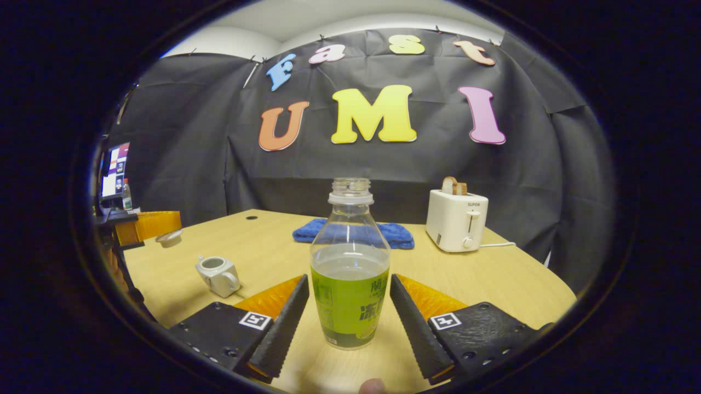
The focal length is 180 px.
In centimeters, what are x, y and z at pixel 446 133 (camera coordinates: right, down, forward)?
(35.8, -29.5, 55.4)

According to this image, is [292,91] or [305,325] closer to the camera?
[305,325]

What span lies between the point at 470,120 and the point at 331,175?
0.641 metres

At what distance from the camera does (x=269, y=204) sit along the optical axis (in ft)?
2.890

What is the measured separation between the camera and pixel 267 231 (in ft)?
1.778

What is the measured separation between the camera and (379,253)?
11.4cm

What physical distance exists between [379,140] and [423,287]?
64.5cm

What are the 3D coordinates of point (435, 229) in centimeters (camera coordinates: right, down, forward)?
(24.6, 9.3, 47.7)

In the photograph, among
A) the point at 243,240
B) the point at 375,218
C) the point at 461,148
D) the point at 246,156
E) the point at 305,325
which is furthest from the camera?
the point at 246,156

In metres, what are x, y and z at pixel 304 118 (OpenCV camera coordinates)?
(-0.240, -0.472, 0.768)

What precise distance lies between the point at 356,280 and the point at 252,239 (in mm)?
475

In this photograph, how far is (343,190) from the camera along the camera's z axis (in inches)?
4.52

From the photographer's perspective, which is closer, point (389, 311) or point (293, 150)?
point (389, 311)

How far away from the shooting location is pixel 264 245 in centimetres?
42.2

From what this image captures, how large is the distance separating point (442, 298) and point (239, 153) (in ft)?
4.075

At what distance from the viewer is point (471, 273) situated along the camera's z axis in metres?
0.280

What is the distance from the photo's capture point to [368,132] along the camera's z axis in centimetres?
66.7

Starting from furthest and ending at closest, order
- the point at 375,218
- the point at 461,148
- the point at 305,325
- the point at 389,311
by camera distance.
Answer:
1. the point at 375,218
2. the point at 461,148
3. the point at 389,311
4. the point at 305,325

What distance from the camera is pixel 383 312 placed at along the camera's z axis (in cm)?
20.2

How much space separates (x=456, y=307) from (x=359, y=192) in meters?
0.110

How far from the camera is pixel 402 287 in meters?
0.118

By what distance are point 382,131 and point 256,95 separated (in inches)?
40.68

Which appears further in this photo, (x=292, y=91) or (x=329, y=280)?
(x=292, y=91)
